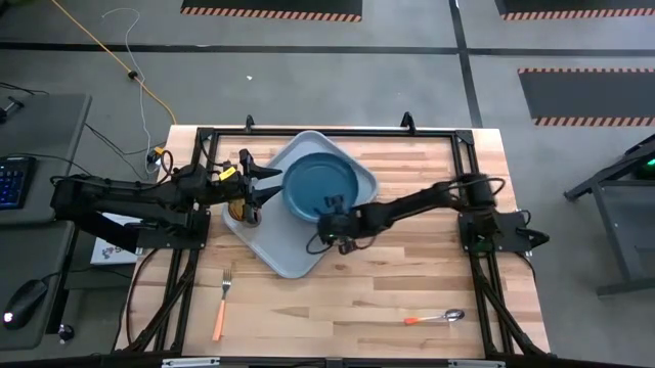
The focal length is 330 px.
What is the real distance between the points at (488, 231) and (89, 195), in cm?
98.6
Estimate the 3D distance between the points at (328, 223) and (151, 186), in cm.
42.5
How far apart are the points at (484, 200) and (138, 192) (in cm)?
76.4
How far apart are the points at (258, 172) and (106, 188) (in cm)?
33.4
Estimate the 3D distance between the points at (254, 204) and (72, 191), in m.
0.42
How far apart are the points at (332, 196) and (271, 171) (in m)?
0.22
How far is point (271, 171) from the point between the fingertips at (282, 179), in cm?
3.4
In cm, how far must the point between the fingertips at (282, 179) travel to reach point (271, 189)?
3.8
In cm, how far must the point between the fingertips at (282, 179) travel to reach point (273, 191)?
3.8
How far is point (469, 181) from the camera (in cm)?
71.1
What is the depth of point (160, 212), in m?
0.88
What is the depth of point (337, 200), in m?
0.93
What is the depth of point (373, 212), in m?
0.79
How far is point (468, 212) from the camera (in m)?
0.70
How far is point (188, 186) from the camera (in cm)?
68.6
